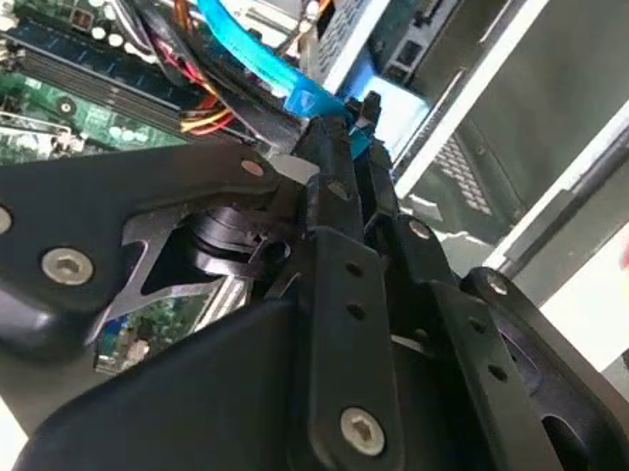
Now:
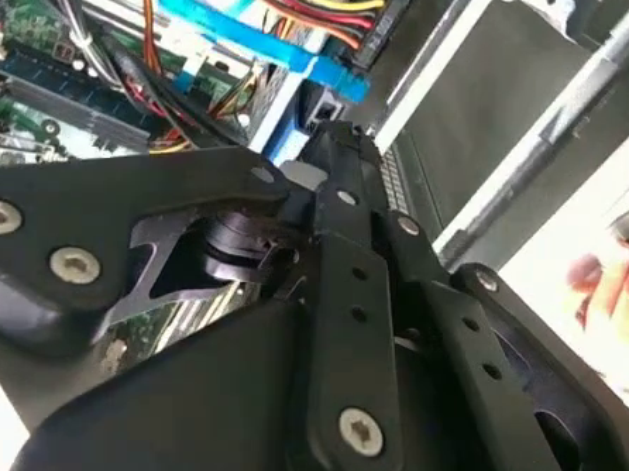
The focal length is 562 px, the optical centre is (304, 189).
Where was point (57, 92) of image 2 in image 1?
[75, 62]
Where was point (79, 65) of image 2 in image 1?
[99, 33]
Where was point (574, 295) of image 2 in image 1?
out of view
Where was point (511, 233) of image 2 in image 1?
[627, 192]
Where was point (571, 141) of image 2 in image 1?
out of view
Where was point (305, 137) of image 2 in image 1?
[385, 84]
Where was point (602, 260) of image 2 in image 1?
out of view
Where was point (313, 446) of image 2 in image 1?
on the gripper
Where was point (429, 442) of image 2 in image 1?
on the gripper
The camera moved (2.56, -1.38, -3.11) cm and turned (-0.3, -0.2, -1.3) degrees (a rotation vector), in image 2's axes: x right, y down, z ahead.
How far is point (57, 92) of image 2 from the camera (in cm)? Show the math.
In image 1: (75, 62)
Lens distortion: small
Corrected for the turn = (75, 62) rotated by (0.3, 0.2, 1.3) degrees = (80, 54)
Disparity in y = 54 - 92 = -38 px
Pixels from centre = 54 - 189 = -135 px
Depth = (focal length * move down - pixels from centre * move ahead) / disparity = (562 * (-1.38) - (-135) * (-3.11)) / (-38) = (-775.56 - 419.85) / (-38) = -1195.41 / (-38) = 31.5 cm
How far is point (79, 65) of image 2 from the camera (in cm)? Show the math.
In image 1: (99, 33)
Lens distortion: small
Corrected for the turn = (99, 33) rotated by (0.3, 0.2, 1.3) degrees = (105, 25)
Disparity in y = 25 - 65 = -40 px
Pixels from centre = 25 - 189 = -164 px
Depth = (focal length * move down - pixels from centre * move ahead) / disparity = (562 * (-1.38) - (-164) * (-3.11)) / (-40) = (-775.56 - 510.04) / (-40) = -1285.6 / (-40) = 32.1 cm
